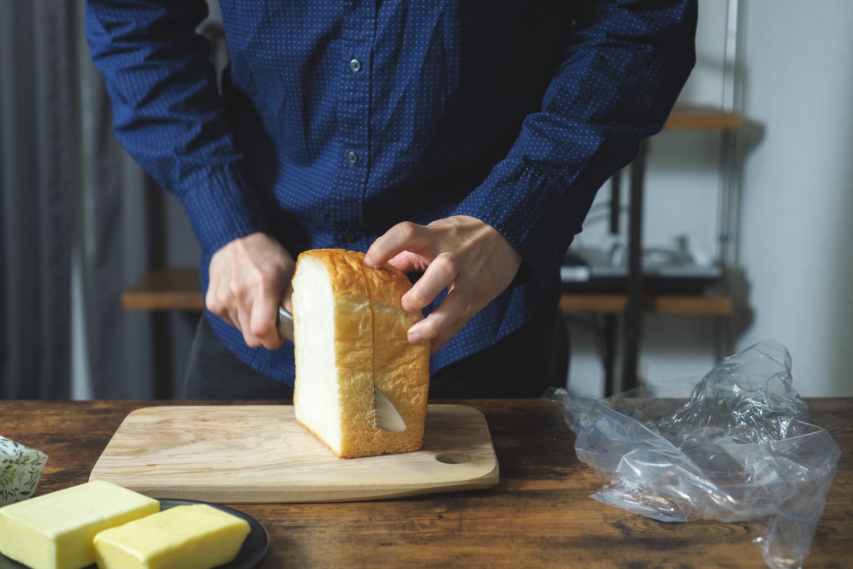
From the image, the width of the loaf of white bread at 355,353 is estimated at 4 inches.
The overall length of the loaf of white bread at 355,353 works out to 7 inches.
For the shirt cuff at 529,213, the width is 4 inches.
Of the wooden shelf at 648,304 and the shirt cuff at 529,213, nearest the camera position is the shirt cuff.
